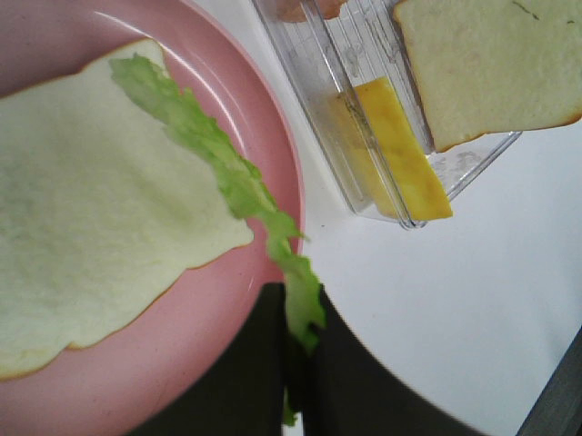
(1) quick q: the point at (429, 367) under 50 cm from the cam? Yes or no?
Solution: yes
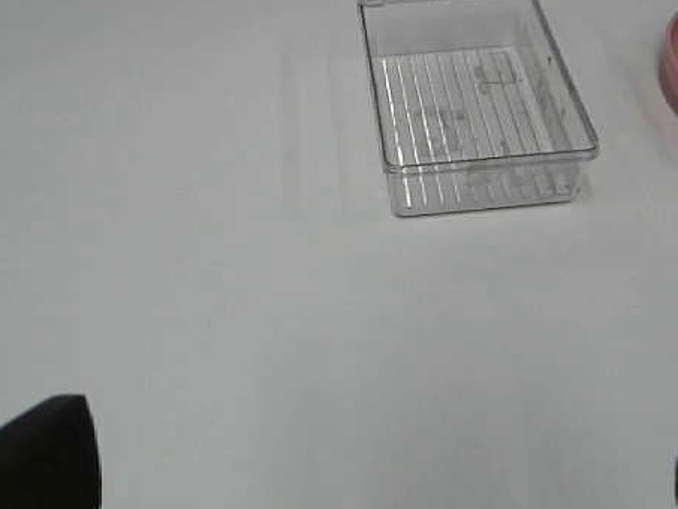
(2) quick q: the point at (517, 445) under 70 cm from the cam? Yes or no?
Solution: yes
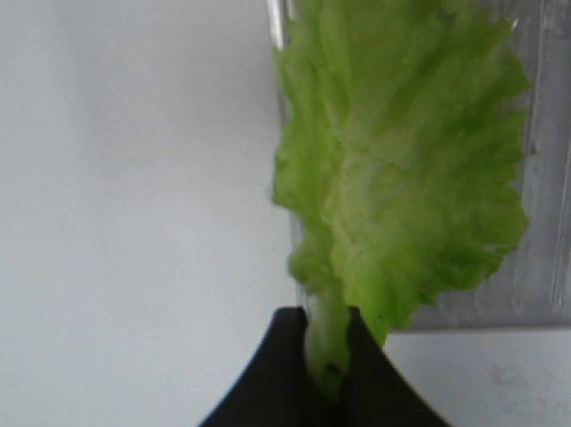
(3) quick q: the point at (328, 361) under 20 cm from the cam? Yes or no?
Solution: yes
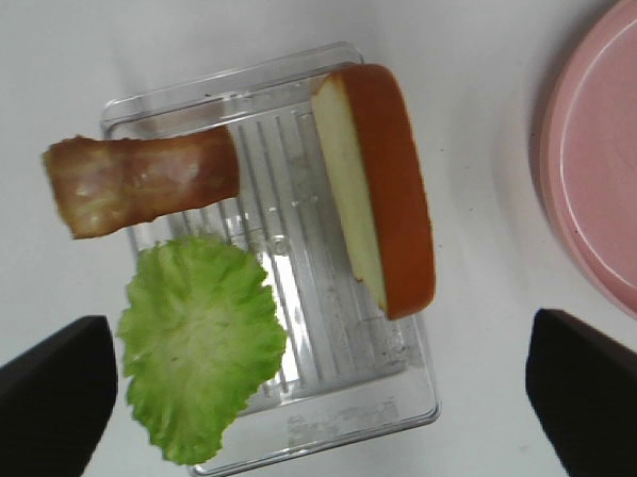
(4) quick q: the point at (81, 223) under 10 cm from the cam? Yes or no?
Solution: no
